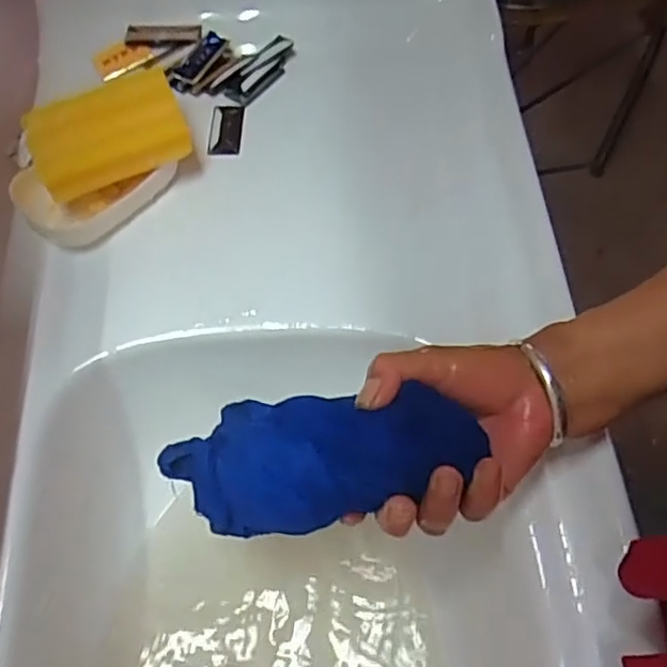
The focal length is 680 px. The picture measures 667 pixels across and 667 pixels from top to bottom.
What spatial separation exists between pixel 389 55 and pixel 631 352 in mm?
365

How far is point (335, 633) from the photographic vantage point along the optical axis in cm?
47.1

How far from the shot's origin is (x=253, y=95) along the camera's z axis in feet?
1.913

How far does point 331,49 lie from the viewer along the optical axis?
23.78 inches

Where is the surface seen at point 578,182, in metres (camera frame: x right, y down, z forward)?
(0.613, -0.378, 1.708)

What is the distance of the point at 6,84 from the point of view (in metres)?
0.585

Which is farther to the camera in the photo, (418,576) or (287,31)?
(287,31)

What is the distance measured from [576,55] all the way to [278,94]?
1042 mm

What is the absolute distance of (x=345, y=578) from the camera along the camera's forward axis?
486 millimetres

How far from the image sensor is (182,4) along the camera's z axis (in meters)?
0.603

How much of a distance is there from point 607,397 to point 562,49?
4.030ft

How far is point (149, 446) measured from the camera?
497mm

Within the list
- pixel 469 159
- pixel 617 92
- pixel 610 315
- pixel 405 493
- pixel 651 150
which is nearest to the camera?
pixel 405 493

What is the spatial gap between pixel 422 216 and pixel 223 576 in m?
0.337

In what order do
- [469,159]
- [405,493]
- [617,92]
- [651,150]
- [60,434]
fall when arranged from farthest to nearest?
[651,150], [617,92], [469,159], [60,434], [405,493]

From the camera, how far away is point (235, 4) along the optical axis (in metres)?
0.601

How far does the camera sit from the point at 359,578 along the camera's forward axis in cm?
48.4

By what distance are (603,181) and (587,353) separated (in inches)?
58.82

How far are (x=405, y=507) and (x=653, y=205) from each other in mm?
1688

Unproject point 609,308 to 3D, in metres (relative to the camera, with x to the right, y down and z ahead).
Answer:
(0.151, -0.014, 0.374)

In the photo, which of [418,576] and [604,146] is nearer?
[418,576]

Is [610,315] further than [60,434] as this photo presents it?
No

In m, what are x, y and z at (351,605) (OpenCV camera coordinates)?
(0.012, 0.190, 0.476)
